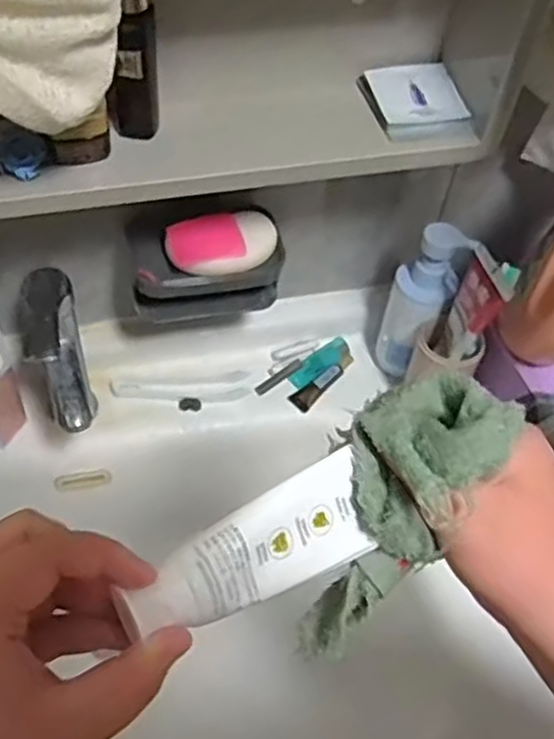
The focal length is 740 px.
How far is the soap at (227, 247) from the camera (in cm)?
62.8
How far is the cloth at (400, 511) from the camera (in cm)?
30.4
